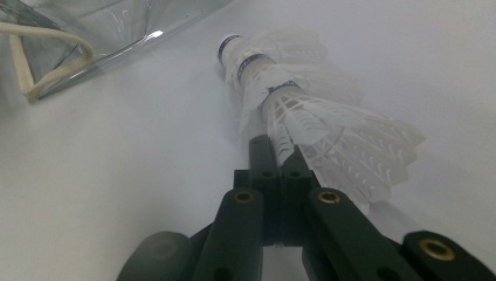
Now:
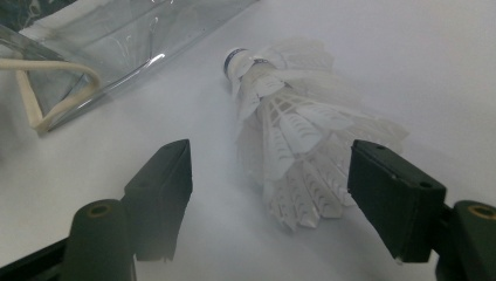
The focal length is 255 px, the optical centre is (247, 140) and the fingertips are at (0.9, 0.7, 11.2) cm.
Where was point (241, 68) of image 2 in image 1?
[236, 55]
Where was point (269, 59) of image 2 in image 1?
[265, 48]
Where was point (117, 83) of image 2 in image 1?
[110, 57]
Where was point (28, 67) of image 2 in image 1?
[23, 32]
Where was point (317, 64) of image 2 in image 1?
[311, 56]
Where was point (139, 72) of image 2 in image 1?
[133, 47]
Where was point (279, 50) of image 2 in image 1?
[274, 39]
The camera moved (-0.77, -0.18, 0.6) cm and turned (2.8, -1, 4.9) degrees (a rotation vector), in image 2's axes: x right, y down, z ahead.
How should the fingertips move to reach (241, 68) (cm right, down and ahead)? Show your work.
In image 1: (236, 55)
Lens distortion: small
With the camera's turn undone = (236, 55) rotated by (-2.8, 1, -4.9) degrees = (234, 70)
Disparity in x = 234 - 241 = -7 px, too small to triangulate
Depth: about 14.9 cm
Right of the camera = (x - centre x) * depth / focal length = (241 - 247) * 14.9 / 255 = -0.4 cm
Down from the camera = (y - centre y) * depth / focal length = (68 - 140) * 14.9 / 255 = -4.2 cm
Offset = (right, down, depth) - fingertips = (-0.4, -4.2, 14.9) - (0.9, 0.7, 11.2) = (-1.3, -4.9, 3.7) cm
If I closed now, would that point be between the fingertips? no
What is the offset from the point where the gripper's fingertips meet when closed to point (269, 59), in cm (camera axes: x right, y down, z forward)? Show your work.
In image 1: (265, 48)
Lens distortion: small
With the camera's turn undone = (265, 48) rotated by (-2.8, 1, -4.9) degrees = (262, 60)
Disparity in x = 262 - 269 = -7 px, too small to triangulate
Depth: about 14.2 cm
Right of the camera = (x - centre x) * depth / focal length = (269 - 247) * 14.2 / 255 = 1.2 cm
Down from the camera = (y - centre y) * depth / focal length = (59 - 140) * 14.2 / 255 = -4.5 cm
Offset = (right, down, depth) - fingertips = (1.2, -4.5, 14.2) - (0.9, 0.7, 11.2) = (0.3, -5.2, 3.0) cm
If I closed now, would that point be between the fingertips? no
